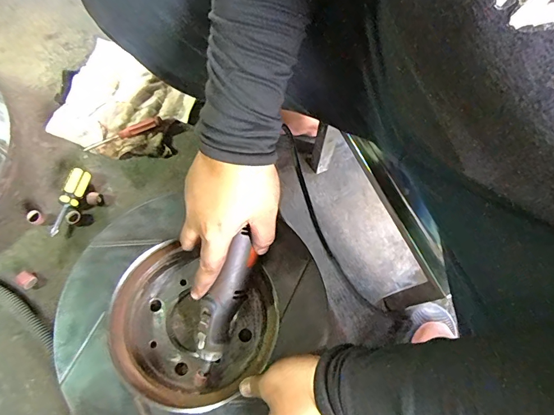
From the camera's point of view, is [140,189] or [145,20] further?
[140,189]

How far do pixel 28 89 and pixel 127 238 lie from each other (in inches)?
10.75

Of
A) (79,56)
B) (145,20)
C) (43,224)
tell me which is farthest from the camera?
(79,56)

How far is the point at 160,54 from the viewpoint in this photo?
37.5cm

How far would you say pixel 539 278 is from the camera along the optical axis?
0.230 metres

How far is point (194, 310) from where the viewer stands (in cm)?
42.5

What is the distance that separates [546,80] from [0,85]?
59.3cm

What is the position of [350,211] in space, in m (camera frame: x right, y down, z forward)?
(0.133, 0.007, 0.718)

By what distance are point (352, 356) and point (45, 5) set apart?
0.612 m

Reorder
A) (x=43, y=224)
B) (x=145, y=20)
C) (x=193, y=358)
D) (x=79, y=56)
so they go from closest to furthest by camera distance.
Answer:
(x=145, y=20) < (x=193, y=358) < (x=43, y=224) < (x=79, y=56)

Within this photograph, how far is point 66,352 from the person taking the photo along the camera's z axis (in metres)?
0.368

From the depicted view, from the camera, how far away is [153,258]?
40.7cm

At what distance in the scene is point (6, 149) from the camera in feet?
1.425

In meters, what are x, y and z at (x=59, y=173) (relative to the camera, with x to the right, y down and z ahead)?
(-0.259, -0.041, 0.475)

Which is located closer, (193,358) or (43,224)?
(193,358)

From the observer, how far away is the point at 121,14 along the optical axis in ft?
1.136

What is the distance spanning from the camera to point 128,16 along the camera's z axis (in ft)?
1.137

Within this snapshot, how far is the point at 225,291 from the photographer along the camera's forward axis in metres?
0.360

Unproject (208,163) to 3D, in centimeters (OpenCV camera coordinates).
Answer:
(-5.5, -3.5, 31.7)

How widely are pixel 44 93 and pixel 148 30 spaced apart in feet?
0.805

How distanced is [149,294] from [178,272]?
0.038 metres

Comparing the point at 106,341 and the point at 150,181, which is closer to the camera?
the point at 106,341

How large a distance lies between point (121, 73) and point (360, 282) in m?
0.481
